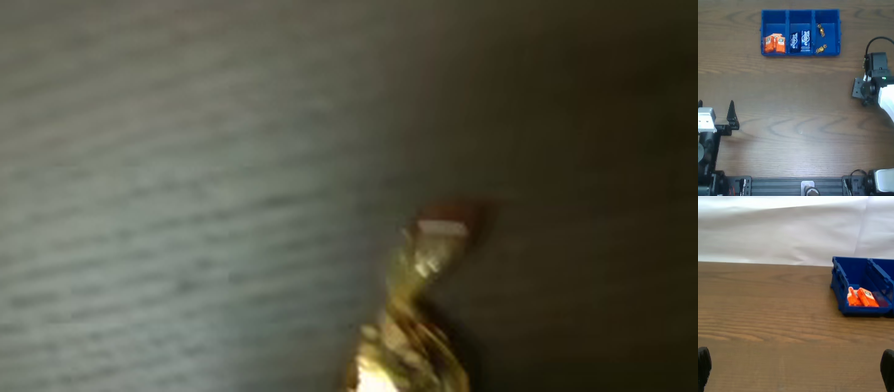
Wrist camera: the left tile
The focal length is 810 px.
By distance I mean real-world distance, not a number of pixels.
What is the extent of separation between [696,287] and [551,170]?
3.2 cm

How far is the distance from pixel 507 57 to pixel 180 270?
0.07 meters

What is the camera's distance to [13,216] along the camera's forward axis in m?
0.14

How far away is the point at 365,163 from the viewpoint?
0.442ft

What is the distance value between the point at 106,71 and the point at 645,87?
88mm

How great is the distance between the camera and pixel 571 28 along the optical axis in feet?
0.44

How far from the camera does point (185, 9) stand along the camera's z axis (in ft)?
0.45

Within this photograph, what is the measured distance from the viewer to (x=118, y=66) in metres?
0.14

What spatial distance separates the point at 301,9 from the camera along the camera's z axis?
0.14 meters

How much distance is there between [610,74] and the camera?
134 millimetres

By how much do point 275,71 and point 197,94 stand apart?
1.3 centimetres

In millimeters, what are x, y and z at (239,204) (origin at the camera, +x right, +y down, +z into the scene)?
(-18, 2, 136)

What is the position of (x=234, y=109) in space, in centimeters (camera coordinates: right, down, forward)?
(-1.9, -1.4, 13.6)

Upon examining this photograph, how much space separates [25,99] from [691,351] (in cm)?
11.9

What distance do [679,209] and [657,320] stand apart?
0.02m

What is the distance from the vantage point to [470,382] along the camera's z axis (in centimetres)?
13.4

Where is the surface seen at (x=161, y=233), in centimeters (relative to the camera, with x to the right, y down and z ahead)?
(-3.1, 0.7, 13.6)

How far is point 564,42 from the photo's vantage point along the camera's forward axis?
134 millimetres
